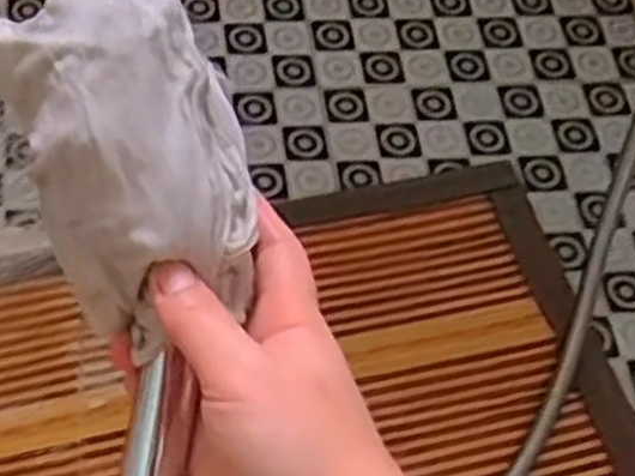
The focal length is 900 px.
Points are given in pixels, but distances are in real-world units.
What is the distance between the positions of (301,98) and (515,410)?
0.312 meters

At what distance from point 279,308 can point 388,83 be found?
0.519 m

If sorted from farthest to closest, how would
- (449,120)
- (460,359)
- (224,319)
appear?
(449,120) > (460,359) > (224,319)

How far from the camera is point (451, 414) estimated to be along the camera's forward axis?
65.0 cm

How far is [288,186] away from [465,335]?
0.180 metres

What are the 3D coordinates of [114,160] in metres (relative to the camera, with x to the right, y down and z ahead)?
(-0.067, -0.025, 0.295)

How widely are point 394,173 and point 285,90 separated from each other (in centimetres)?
11.8

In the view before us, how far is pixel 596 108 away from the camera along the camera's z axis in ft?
2.781

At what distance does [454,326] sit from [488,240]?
82 mm

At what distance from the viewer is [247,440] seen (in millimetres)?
281

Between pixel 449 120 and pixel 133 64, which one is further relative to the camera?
pixel 449 120

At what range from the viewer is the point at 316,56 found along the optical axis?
82.3 centimetres

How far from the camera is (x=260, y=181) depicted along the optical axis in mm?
732

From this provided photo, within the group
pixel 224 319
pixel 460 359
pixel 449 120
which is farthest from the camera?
pixel 449 120

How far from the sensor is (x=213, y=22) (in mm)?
816

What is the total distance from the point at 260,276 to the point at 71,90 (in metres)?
0.098

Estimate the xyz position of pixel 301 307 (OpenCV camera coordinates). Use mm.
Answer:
(-6, 25, 329)

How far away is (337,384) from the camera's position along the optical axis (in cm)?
29.8

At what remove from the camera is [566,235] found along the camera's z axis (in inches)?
29.67

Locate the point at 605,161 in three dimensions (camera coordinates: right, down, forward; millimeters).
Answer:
(228, -57, 804)

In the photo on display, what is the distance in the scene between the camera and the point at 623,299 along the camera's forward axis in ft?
2.417

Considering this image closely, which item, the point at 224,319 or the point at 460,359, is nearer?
the point at 224,319
